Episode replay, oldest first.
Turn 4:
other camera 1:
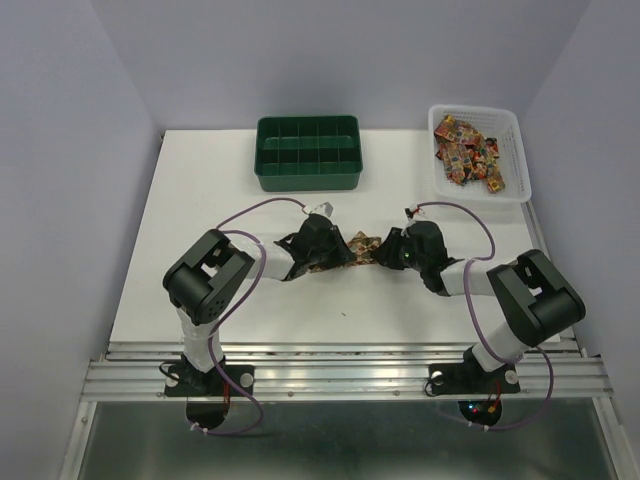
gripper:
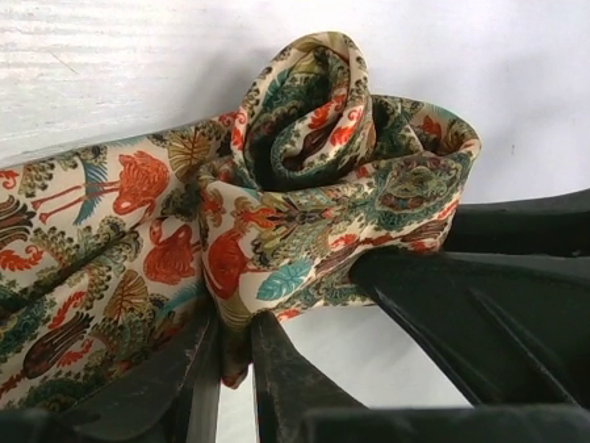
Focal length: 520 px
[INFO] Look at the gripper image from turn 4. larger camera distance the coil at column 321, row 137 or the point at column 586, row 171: the point at column 586, row 171
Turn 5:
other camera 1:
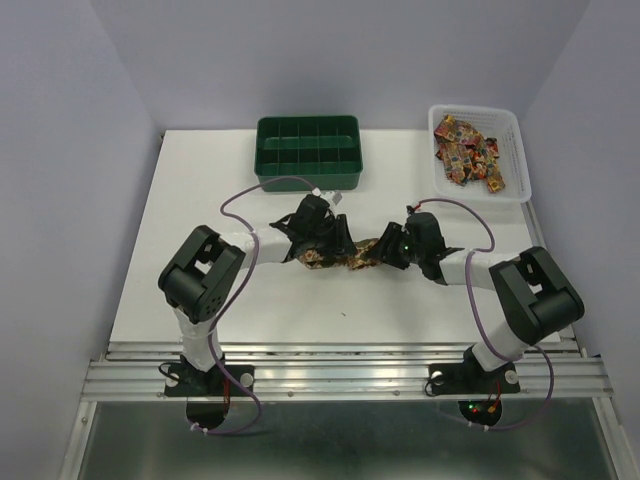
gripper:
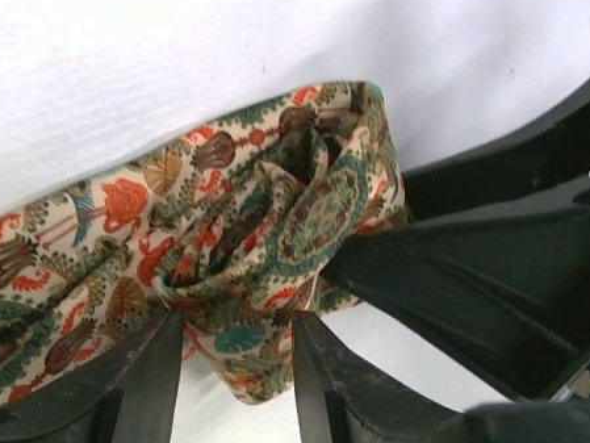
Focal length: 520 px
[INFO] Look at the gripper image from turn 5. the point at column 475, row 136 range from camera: 28 centimetres
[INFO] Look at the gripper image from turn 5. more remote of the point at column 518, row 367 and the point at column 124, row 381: the point at column 518, row 367
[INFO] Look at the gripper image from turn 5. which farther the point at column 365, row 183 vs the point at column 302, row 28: the point at column 302, row 28
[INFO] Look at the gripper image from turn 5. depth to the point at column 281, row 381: 17 centimetres
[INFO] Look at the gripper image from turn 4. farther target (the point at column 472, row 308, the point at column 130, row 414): the point at column 472, row 308
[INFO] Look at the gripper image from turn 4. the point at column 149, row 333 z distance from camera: 14 centimetres
